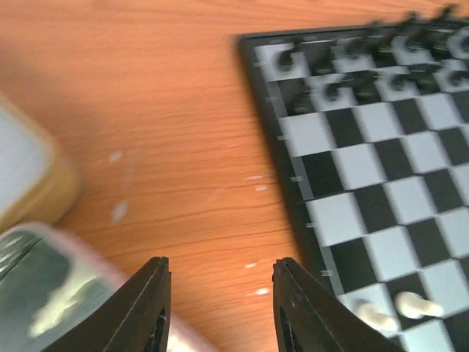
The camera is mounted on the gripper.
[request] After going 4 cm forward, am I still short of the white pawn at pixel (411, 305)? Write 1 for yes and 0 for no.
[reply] 1
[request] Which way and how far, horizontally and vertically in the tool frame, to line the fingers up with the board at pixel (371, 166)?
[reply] Aligning the claw with the board at pixel (371, 166) in the gripper's frame takes 11.2 cm right and 2.3 cm down.
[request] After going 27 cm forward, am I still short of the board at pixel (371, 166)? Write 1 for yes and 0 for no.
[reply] 0
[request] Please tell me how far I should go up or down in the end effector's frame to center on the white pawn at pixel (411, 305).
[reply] The tool-frame vertical offset from the gripper line to the white pawn at pixel (411, 305) comes out to 9.4 cm down.
